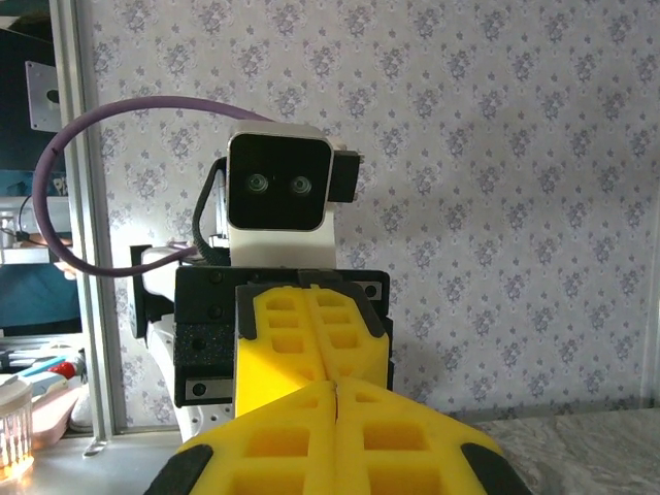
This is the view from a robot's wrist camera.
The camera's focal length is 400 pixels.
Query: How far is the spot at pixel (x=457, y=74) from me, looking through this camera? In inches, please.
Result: About 26.9 in from the camera.
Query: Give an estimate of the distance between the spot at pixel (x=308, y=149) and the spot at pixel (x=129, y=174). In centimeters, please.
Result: Around 58.7 cm.
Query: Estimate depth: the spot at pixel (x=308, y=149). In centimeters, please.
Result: 16.7 cm from the camera.
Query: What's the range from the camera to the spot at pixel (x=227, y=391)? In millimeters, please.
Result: Somewhere near 181 mm.
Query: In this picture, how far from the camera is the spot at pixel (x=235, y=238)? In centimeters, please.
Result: Approximately 18.5 cm.
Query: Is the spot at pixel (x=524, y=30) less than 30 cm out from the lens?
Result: no
